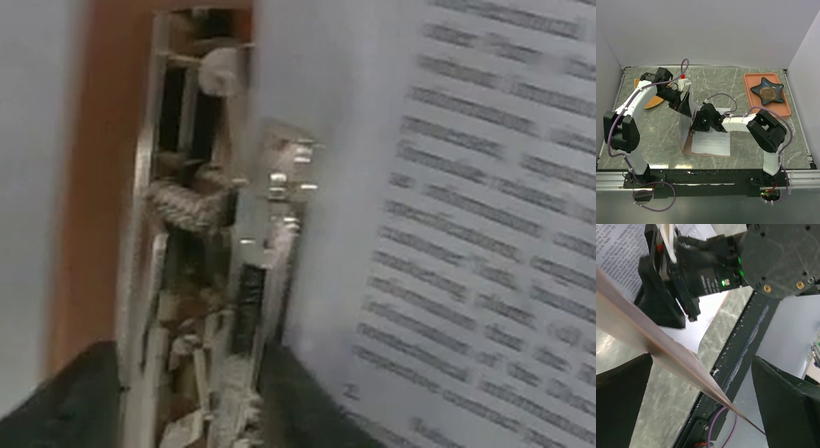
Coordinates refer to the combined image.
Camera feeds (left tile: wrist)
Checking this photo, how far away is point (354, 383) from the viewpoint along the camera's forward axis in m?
0.135

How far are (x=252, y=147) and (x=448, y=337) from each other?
0.040 meters

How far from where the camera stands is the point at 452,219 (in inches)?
4.69

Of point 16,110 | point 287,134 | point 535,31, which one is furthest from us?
point 16,110

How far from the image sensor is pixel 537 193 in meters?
0.113

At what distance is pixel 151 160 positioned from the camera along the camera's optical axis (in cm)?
14.0

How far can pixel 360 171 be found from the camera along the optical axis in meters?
0.123

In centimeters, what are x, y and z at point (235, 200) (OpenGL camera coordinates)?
(-1.0, 0.4, -13.3)

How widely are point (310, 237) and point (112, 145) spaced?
4.0 centimetres

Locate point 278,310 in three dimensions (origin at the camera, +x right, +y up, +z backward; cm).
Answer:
(-0.3, -1.4, -13.6)

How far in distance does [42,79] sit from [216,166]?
0.037 metres

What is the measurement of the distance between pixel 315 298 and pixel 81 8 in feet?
0.199

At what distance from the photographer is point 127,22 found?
0.452ft

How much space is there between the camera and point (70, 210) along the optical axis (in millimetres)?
153

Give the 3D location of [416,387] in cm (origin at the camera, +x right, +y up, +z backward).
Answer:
(1.7, -2.5, -13.0)

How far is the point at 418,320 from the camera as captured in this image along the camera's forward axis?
4.97 inches

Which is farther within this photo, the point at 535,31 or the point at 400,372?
the point at 400,372

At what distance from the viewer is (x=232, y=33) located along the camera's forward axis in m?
0.132

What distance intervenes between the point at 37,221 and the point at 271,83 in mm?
57

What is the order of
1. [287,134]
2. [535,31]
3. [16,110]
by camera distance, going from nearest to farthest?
1. [535,31]
2. [287,134]
3. [16,110]

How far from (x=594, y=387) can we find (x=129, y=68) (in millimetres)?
85

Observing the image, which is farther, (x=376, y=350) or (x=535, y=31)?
(x=376, y=350)
